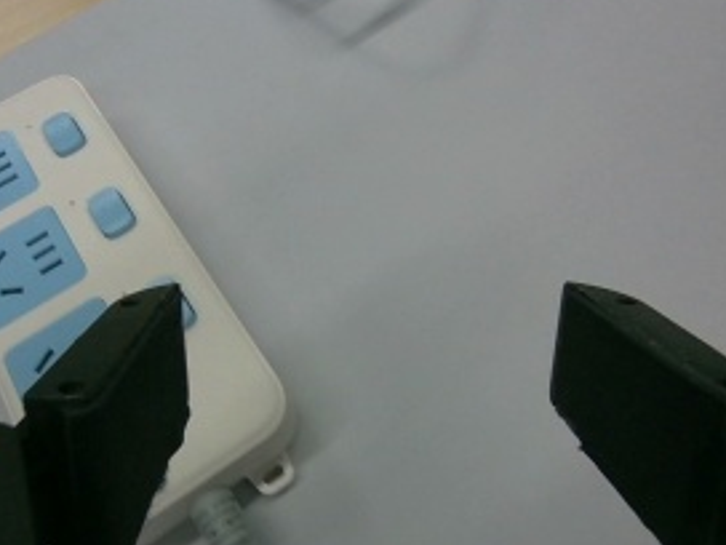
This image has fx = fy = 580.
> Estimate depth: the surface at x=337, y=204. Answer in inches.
8.8
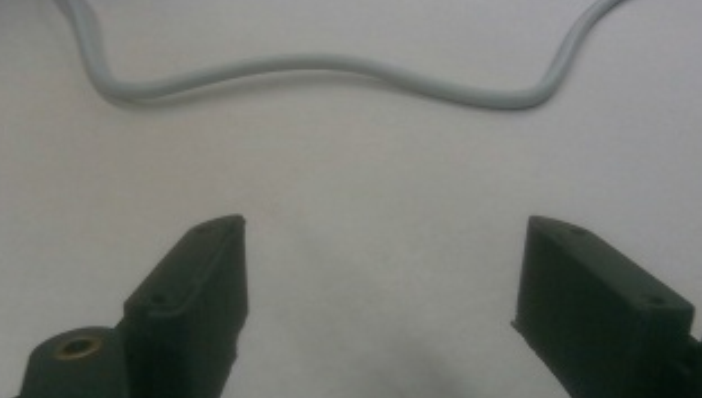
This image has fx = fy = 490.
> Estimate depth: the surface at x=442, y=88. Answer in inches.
8.6
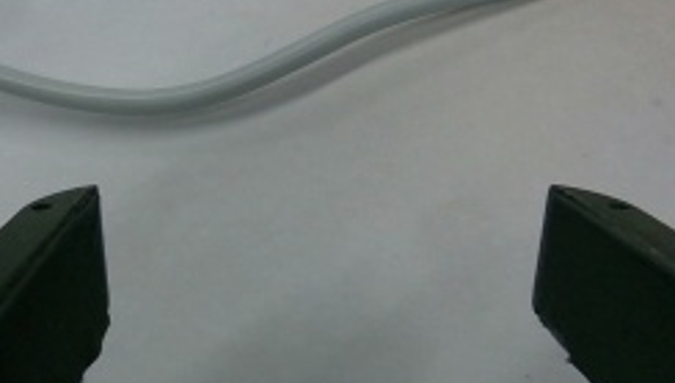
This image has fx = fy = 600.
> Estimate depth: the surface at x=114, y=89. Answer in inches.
6.7
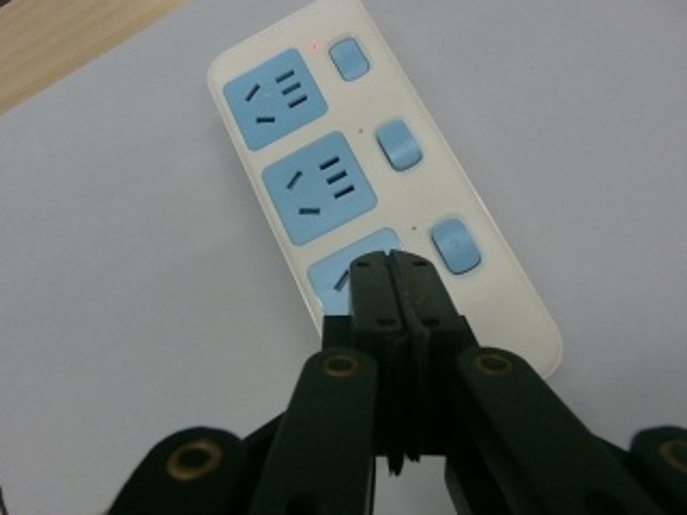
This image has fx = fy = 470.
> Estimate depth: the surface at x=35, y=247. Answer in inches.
8.9
